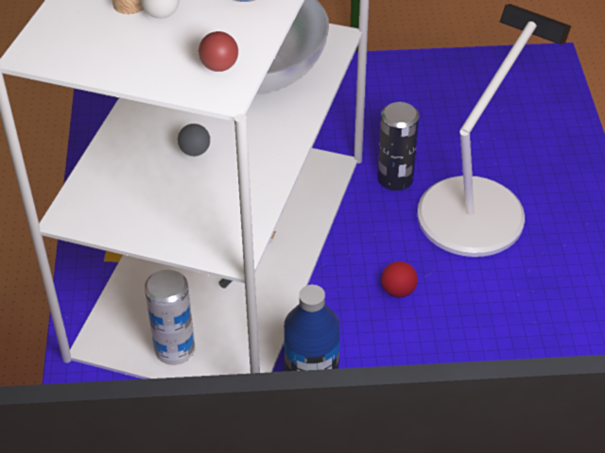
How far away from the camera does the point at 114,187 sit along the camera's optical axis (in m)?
1.413

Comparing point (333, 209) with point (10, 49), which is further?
point (333, 209)

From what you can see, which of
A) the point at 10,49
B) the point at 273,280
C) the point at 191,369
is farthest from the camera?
the point at 273,280

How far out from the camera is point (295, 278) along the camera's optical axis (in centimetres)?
163.0

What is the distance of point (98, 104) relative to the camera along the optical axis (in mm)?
1890

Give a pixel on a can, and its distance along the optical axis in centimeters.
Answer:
(170,316), 145.5 centimeters

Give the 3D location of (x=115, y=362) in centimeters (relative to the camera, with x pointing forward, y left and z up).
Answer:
(153.5, 24.0, -17.6)

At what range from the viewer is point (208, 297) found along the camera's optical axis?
63.31 inches

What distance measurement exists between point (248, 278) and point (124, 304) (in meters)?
0.353

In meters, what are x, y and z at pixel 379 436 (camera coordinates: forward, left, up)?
(1.136, -0.073, -0.200)

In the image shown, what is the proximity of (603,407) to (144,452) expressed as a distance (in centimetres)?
43.6

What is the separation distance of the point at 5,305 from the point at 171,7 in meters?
1.396

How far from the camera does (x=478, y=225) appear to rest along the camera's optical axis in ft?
5.517

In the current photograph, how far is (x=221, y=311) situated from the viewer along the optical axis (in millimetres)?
1591

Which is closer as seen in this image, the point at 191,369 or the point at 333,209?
the point at 191,369

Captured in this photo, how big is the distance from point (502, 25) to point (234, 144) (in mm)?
1806

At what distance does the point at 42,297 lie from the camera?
97.90 inches

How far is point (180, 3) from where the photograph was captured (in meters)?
1.261
